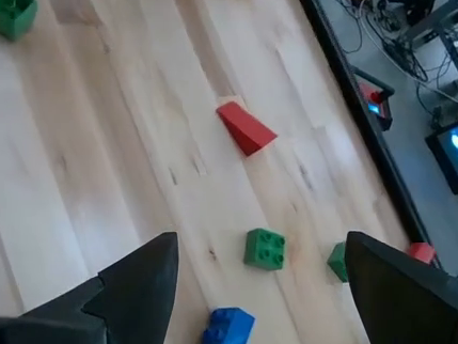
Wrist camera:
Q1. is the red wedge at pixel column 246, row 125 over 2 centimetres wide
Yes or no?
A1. yes

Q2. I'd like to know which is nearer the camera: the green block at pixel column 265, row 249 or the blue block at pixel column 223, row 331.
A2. The blue block is closest.

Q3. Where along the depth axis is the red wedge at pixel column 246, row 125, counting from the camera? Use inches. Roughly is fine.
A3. 14 inches, roughly.

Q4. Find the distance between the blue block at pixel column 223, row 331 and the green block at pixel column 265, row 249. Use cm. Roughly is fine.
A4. I get 8 centimetres.

